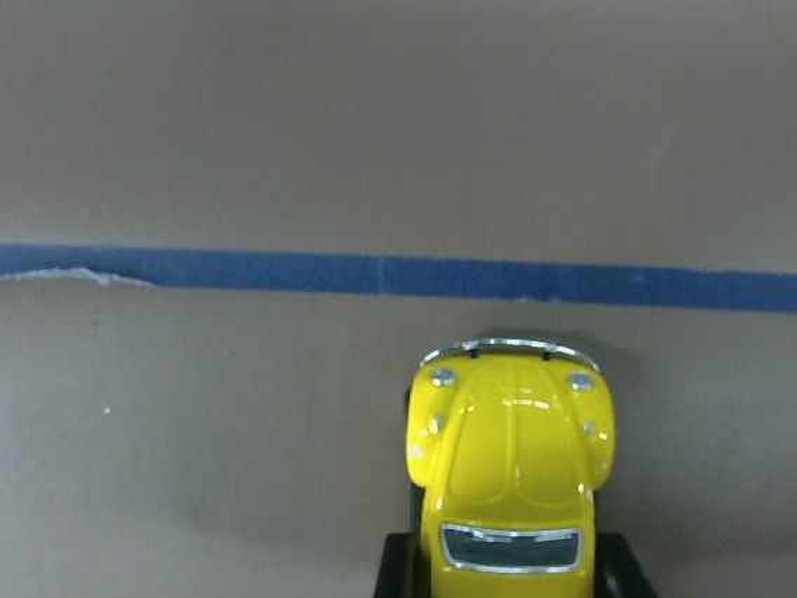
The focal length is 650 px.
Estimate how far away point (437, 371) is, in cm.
14.7
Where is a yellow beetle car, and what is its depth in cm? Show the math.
Location: (510, 434)
Endpoints: (423, 506), (592, 506)
Apparent size = 592 - 423 = 169 px
Physical size ~ 3.5 cm
Depth = focal length * physical size / apparent size = 650 * 3.5 / 169 = 13.5 cm
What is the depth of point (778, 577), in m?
0.173
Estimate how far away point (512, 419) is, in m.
0.137
